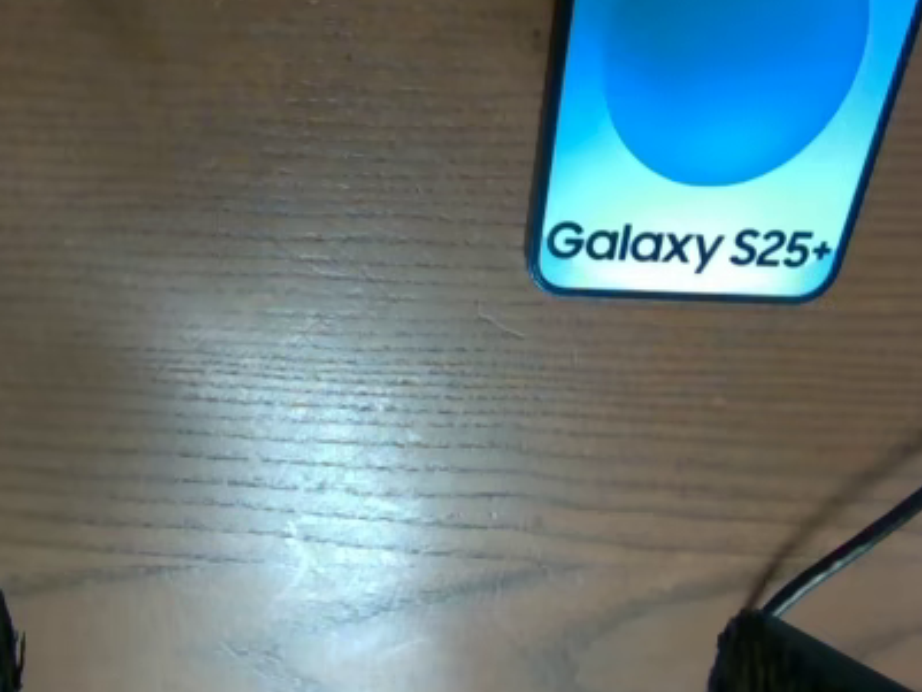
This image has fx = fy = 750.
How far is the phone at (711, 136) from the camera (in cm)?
16.6
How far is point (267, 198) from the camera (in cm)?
17.5
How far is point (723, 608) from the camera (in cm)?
23.5
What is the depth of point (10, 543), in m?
0.22
